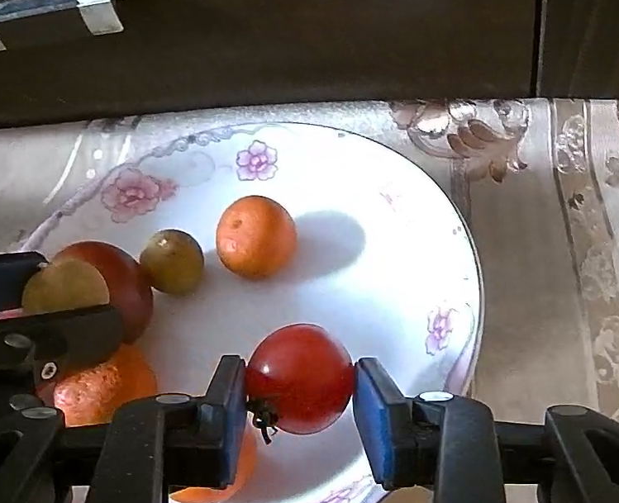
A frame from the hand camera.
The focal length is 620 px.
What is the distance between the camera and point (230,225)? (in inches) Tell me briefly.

Roughly 8.9 inches from the viewpoint.

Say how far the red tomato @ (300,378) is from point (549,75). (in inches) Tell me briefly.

Close to 7.5 inches.

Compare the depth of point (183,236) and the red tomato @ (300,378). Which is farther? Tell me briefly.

I'd go with point (183,236).

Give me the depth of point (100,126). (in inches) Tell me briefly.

Point (100,126) sits about 12.3 inches away.

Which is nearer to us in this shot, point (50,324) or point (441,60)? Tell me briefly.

Point (50,324), I think.

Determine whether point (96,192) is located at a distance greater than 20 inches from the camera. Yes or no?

No.

